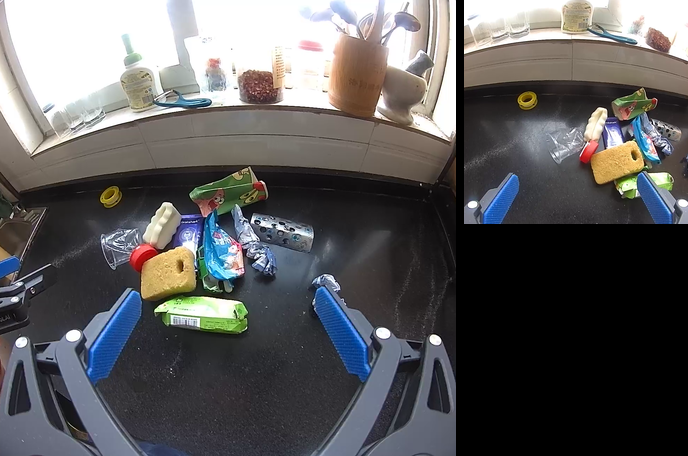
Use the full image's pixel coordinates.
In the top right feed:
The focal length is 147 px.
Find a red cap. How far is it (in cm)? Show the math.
Location: (589, 151)
Opposite edges: (581, 162), (594, 140)
Apparent size = √((594 - 581)² + (162 - 140)²) = 26 px
Physical size ≈ 5.1 cm
Depth = focal length · physical size / apparent size = 147 · 5.1 / 26 = 28.8 cm
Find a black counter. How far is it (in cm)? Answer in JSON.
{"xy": [492, 158], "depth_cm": 31.7}
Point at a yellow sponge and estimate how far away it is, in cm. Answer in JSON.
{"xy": [616, 162], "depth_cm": 27.6}
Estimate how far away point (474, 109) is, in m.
0.398
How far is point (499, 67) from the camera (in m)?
0.354
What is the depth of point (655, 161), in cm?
28.7
